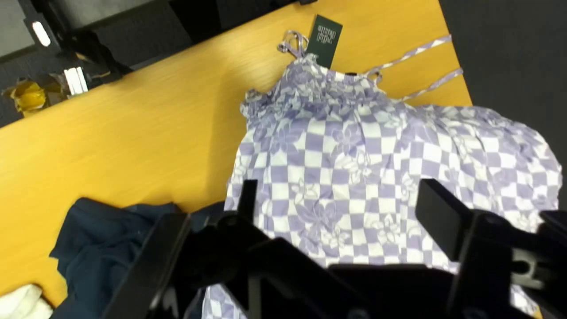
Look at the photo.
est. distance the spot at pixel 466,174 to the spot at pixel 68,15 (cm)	40.5
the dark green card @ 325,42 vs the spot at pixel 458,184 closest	spot at pixel 458,184
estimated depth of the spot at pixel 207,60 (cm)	42.1
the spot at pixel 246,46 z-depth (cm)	42.6
